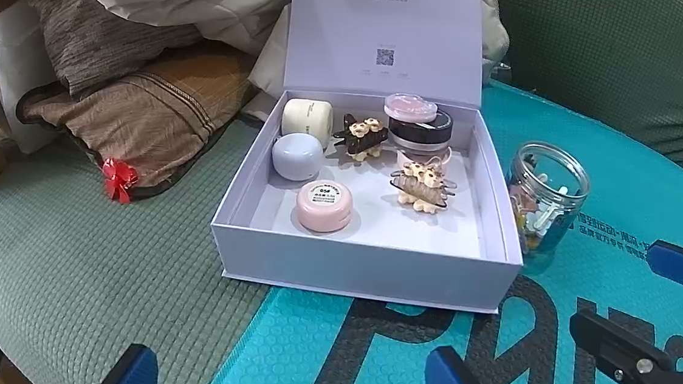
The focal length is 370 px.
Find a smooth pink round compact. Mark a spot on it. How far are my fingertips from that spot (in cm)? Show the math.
Where the fingertips would meet: pixel (295, 345), depth ≈ 13.1 cm
Smooth pink round compact: pixel (322, 207), depth ≈ 31.2 cm
Forward = object depth − fingertip depth = 31.2 − 13.1 = 18.1 cm
Right of the fingertips ≈ 2.3 cm
Down from the fingertips ≈ -6.9 cm
Total distance = √(forward² + right² + down²) = √(18.1² + 2.3² + (-6.9)²) = 19.5 cm
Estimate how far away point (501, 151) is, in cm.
40.5
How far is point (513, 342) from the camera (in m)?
0.255
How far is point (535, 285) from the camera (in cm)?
28.6
